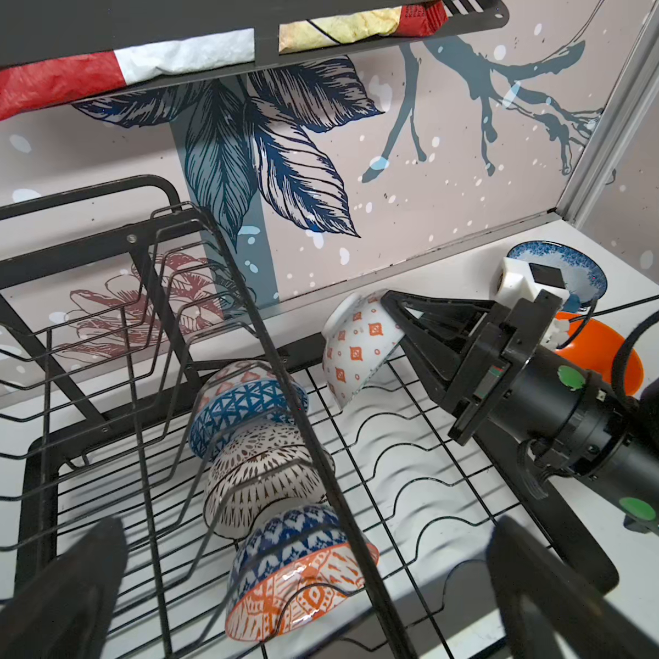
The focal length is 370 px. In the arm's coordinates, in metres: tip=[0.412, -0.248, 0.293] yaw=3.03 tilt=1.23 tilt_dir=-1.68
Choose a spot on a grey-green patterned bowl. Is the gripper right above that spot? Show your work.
Grey-green patterned bowl: pixel (358, 348)
Where the gripper would land: (309, 645)
Gap right in the image ≈ 0.040 m
Gap up in the image ≈ 0.153 m
Image right, in the arm's axes = (cos(yaw), sin(yaw)) = (cos(3.03), sin(3.03)) = (-0.994, 0.111)
Image up, in the arm's axes = (-sin(yaw), cos(yaw)) = (-0.111, -0.994)
Move = gap right × image right + gap up × image up = 0.040 × (-0.994, 0.111) + 0.153 × (-0.111, -0.994) = (-0.057, -0.148) m
Goal = tip + move = (0.412, -0.248) + (-0.057, -0.148) = (0.355, -0.396) m
Distance to move = √((-0.057)² + (-0.148)²) = 0.159 m
Lined up (within 0.02 m)? 0.159 ≥ 0.02, so no
